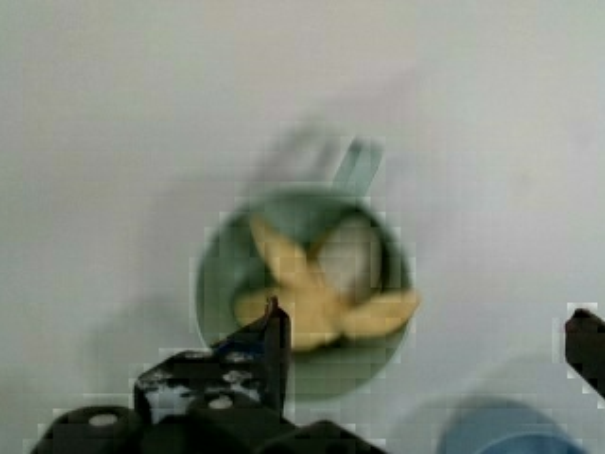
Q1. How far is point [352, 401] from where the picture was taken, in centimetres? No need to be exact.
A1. 37 centimetres.

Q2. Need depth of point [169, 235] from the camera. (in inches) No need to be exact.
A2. 15 inches.

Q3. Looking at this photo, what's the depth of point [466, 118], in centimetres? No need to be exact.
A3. 38 centimetres.

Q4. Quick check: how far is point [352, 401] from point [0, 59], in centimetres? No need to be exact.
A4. 33 centimetres.

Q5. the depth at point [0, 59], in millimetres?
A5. 403 millimetres.

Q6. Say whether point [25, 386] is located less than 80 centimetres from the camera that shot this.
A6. Yes.

